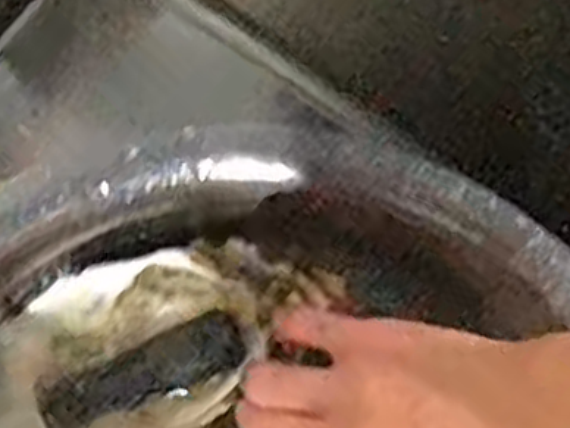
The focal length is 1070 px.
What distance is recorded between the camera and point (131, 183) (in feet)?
1.584

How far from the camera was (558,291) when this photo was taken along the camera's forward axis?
48.9 cm

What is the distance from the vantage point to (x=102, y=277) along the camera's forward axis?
0.513 metres

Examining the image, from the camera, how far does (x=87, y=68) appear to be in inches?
24.51

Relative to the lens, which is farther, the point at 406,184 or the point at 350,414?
the point at 406,184

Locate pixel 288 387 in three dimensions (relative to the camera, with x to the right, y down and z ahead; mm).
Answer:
(1, 72, 444)

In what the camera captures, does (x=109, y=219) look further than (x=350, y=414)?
Yes

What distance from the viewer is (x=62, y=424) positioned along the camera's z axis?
1.667 feet

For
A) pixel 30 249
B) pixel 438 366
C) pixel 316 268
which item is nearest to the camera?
pixel 438 366

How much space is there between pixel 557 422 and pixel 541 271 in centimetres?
9.9

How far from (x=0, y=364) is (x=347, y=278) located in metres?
0.173

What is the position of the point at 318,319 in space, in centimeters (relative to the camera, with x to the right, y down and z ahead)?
(1.4, 4.5, 45.4)

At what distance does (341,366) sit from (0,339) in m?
0.175

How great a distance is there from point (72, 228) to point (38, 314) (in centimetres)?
5.6

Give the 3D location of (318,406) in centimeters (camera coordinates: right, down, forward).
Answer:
(1.3, 7.7, 43.2)

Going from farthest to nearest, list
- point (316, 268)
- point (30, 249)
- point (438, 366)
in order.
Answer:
point (316, 268) → point (30, 249) → point (438, 366)

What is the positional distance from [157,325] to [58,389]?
0.057 m

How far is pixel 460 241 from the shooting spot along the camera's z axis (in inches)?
19.67

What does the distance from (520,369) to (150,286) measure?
0.610 feet

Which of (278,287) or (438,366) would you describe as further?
(278,287)

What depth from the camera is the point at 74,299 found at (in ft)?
1.682

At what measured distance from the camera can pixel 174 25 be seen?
24.55 inches

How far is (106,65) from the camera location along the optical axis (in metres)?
0.625
